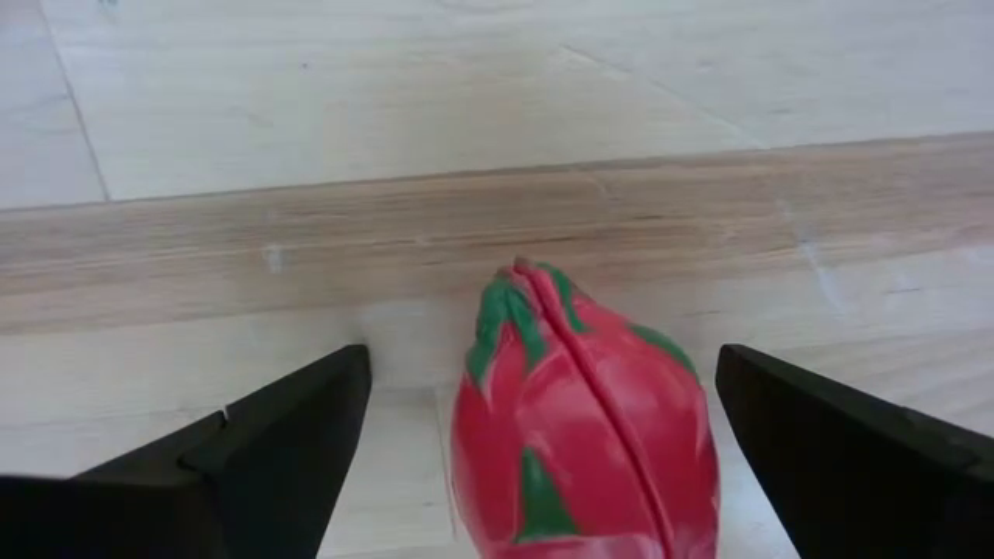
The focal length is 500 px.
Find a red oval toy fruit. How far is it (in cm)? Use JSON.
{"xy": [584, 460], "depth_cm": 7.2}
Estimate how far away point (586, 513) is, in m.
0.071
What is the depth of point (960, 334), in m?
0.120
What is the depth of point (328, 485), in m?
0.088
